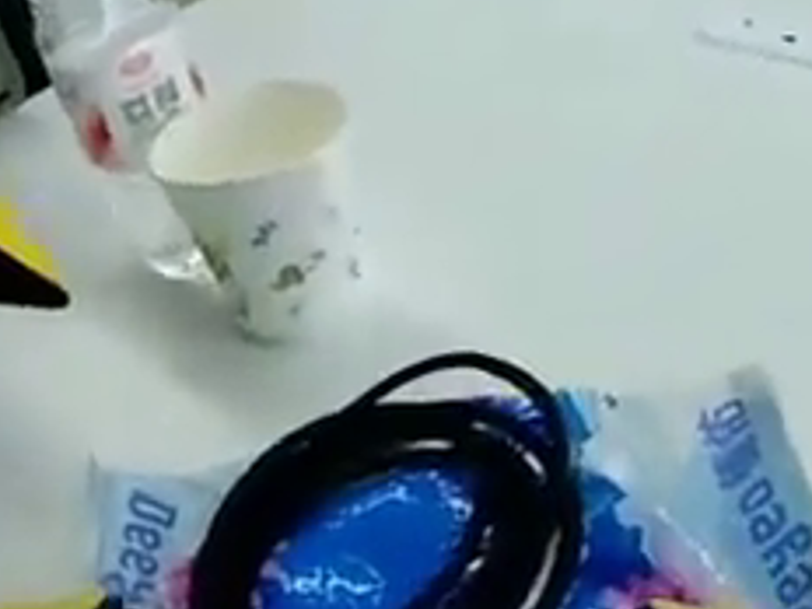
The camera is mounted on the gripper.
**To grab the white paper cup from the side while staying clear of the bottle at (110, 43), approach from its right or left side, camera's view? Return JSON.**
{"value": "right"}

**Would tapping the white paper cup from the right move it closer to the middle of the image? Return JSON.**
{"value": "no"}

**Trimming the picture strip by strip from its bottom, does the white paper cup survive longer than the bottle at (110, 43)? Return JSON.**
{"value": "no"}

